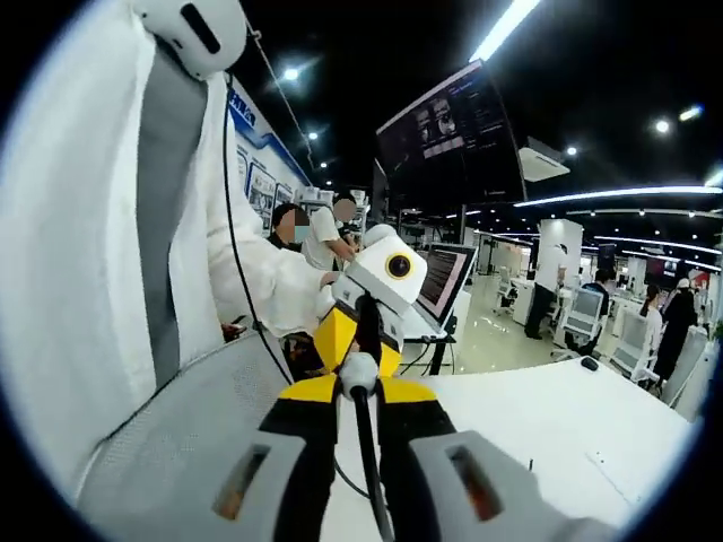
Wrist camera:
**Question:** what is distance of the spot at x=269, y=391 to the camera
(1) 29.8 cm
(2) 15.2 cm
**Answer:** 1

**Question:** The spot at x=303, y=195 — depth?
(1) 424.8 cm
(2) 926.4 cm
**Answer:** 1

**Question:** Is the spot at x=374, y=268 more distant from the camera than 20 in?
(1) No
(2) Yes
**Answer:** 1

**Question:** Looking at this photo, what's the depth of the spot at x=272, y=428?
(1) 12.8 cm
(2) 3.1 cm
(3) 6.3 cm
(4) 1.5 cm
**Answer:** 3

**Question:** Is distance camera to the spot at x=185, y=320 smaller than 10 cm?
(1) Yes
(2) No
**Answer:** 2

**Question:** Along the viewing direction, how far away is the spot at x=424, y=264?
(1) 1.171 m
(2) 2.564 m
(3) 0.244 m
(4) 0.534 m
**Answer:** 3

